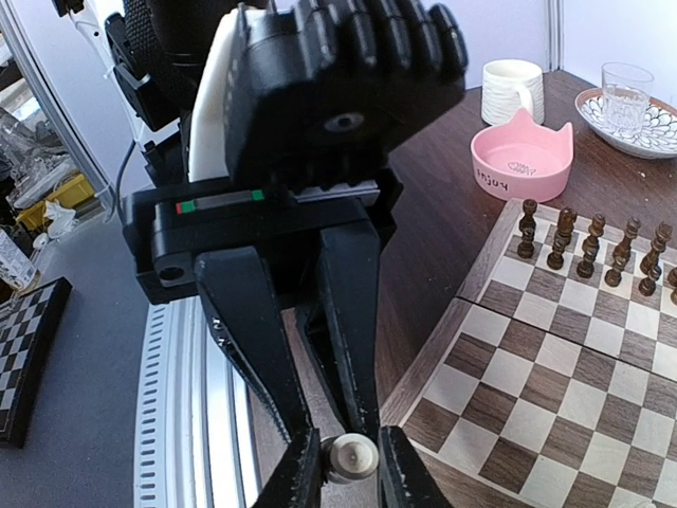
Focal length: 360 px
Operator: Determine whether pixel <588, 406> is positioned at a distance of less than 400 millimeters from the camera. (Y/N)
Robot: Y
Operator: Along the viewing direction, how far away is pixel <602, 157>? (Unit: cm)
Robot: 39.2 centimeters
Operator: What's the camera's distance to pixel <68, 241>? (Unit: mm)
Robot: 601 millimeters
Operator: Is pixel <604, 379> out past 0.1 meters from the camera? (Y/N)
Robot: Y
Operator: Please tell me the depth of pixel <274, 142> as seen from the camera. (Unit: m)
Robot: 0.059 meters
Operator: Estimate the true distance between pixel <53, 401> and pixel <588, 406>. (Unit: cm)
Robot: 55.6 centimeters
